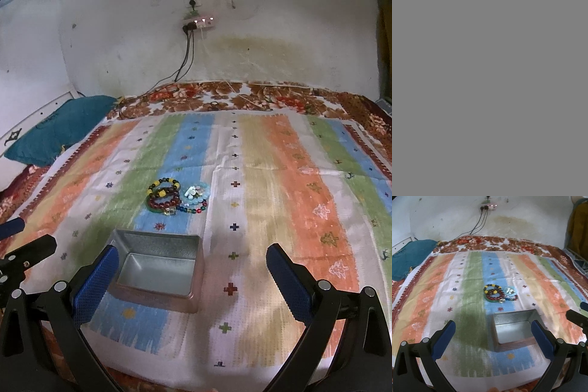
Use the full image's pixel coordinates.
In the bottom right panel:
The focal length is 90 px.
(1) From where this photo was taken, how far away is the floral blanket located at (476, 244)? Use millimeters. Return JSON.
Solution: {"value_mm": 847}
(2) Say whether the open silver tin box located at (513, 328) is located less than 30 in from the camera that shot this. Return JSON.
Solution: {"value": true}
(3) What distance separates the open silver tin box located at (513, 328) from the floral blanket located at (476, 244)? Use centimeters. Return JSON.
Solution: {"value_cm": 87.0}
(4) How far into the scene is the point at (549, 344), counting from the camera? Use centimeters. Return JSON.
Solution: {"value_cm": 6.0}
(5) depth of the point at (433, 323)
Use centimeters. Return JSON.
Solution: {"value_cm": 26.6}
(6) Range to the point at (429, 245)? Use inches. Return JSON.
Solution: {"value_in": 27.1}
